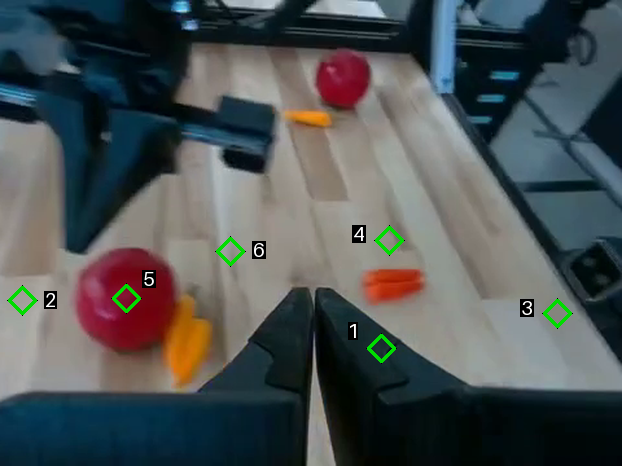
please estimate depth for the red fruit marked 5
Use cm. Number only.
25.2

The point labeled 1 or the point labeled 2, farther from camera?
point labeled 2

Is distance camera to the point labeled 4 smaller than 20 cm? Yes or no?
No.

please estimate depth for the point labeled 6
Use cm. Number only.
35.5

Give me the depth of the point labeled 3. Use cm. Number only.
38.2

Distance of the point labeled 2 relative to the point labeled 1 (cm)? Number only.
31.3

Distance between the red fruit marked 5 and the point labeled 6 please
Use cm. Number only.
11.5

